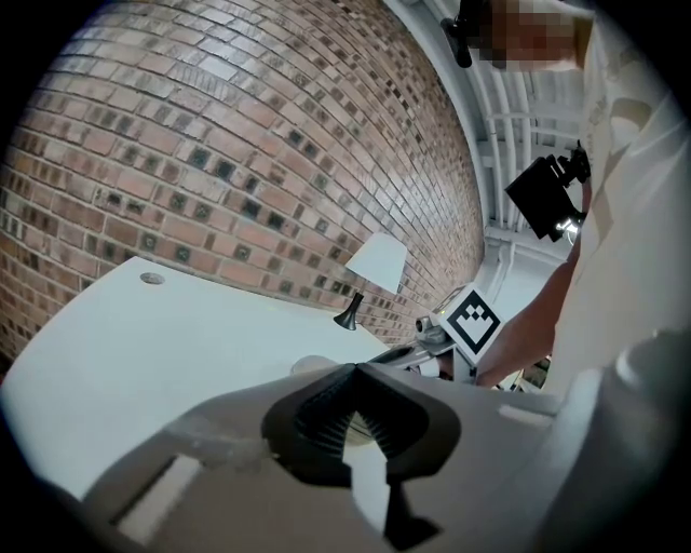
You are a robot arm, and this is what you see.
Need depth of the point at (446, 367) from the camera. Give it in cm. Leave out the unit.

15.1

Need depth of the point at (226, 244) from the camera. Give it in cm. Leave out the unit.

37.4

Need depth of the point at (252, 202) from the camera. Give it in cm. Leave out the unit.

37.8

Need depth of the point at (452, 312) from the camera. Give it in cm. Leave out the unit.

15.1

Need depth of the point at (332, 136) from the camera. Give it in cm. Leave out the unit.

42.4

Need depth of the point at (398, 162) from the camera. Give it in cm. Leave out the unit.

61.9

